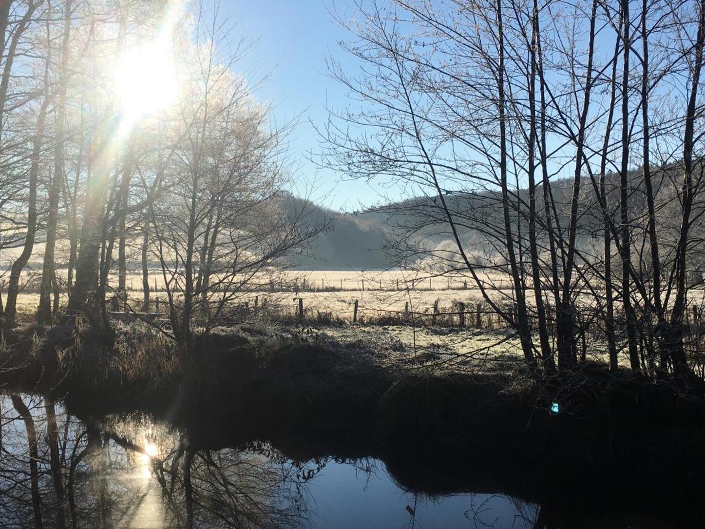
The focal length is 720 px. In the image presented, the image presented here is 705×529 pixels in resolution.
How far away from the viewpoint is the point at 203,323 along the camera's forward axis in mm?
11902

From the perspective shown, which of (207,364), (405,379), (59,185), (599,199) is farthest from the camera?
(59,185)

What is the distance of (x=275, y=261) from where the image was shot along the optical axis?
1152 cm

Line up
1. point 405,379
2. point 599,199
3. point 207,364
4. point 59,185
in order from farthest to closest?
1. point 59,185
2. point 207,364
3. point 405,379
4. point 599,199

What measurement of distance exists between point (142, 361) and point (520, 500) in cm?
707

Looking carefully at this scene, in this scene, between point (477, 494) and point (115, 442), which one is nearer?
point (477, 494)

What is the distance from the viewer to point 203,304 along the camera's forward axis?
11.6 m

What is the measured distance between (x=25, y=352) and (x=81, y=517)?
25.4ft

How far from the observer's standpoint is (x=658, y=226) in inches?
333

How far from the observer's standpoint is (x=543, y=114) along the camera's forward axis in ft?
27.0

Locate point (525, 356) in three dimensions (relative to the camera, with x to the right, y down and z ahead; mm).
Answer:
(2172, 1151, 9053)

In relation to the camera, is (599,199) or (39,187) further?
(39,187)

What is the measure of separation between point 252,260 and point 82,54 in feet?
29.8

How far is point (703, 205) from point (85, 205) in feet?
50.0

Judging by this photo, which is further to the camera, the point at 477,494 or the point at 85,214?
the point at 85,214

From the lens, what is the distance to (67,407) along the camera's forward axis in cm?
1186

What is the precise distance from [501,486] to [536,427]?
2.95 feet

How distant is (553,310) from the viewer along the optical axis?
8568mm

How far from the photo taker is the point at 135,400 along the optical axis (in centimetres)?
1178

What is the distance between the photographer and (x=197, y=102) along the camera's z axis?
37.5 ft

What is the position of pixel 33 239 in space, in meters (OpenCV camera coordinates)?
(-7.32, -0.58, 16.58)

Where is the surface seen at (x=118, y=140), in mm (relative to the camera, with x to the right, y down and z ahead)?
(-5422, -2862, 16710)

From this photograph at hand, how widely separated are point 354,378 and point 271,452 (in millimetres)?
1625
